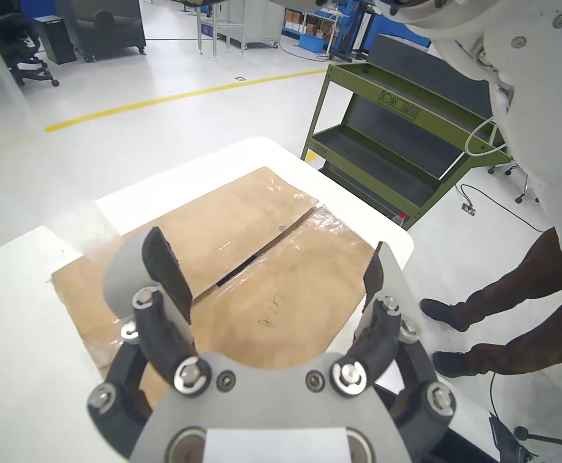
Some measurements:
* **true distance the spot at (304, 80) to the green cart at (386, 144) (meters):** 2.67
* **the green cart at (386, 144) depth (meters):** 1.17
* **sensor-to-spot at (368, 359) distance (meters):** 0.07
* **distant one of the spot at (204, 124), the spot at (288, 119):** spot at (288, 119)
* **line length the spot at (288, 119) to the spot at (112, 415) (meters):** 2.53
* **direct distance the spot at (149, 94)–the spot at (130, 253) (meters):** 2.74
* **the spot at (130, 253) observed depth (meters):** 0.09
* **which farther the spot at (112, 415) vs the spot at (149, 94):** spot at (149, 94)
